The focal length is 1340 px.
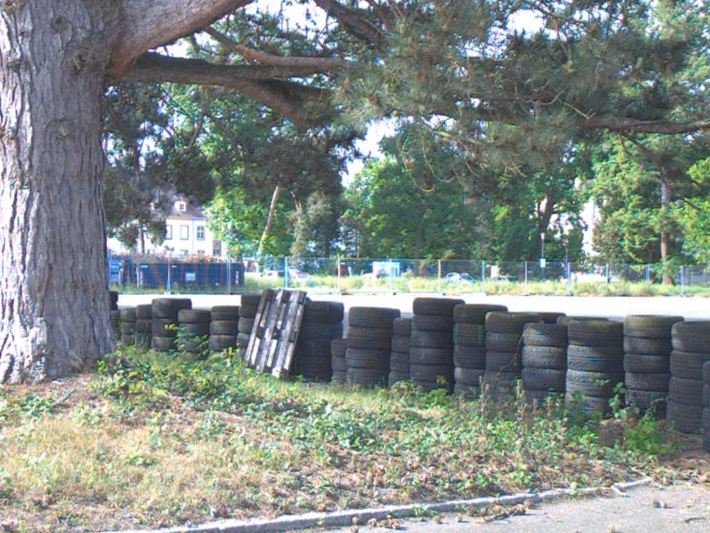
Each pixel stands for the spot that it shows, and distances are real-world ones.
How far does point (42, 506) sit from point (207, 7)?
4624 mm

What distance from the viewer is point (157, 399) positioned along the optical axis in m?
10.1

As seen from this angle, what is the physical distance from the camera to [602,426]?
1189 centimetres

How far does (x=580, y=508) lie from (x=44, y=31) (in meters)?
5.50

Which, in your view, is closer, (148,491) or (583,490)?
(148,491)

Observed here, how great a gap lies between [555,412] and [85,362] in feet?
13.9

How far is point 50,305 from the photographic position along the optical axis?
419 inches

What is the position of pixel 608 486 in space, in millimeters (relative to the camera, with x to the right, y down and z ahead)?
(1756, 1460, 9475)

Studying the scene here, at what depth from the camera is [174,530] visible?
291 inches

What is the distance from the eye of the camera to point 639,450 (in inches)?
427

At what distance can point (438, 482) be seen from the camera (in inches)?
342

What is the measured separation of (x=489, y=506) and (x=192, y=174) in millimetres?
10437

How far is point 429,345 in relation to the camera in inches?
620

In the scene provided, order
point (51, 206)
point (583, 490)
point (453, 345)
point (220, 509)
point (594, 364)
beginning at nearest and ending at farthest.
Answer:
point (220, 509), point (583, 490), point (51, 206), point (594, 364), point (453, 345)

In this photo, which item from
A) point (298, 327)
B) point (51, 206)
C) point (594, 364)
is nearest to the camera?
point (51, 206)

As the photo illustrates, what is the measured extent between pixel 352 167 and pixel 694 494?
827 cm

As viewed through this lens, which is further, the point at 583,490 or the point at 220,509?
the point at 583,490

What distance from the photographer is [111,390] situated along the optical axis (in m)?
10.1

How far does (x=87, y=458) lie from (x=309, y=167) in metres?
9.54

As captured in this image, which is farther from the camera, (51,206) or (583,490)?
(51,206)

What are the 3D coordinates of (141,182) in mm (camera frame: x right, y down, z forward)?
(-2907, -1082, 18025)

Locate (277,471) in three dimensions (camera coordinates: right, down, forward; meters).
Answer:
(-0.50, 1.25, 8.52)

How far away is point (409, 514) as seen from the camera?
820cm
